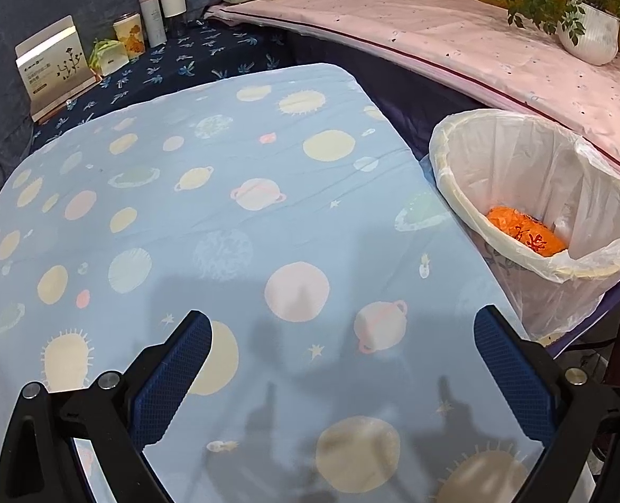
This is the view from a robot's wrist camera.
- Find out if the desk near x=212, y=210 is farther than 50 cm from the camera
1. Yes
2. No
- 2. No
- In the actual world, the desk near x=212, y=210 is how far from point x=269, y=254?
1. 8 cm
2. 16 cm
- 1. 8 cm
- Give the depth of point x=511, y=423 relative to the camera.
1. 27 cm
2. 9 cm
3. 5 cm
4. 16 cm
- 4. 16 cm
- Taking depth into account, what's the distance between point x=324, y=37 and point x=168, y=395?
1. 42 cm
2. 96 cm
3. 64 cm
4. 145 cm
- 3. 64 cm
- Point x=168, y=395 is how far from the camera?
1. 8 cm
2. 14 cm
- 1. 8 cm
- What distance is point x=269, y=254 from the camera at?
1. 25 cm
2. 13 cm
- 1. 25 cm
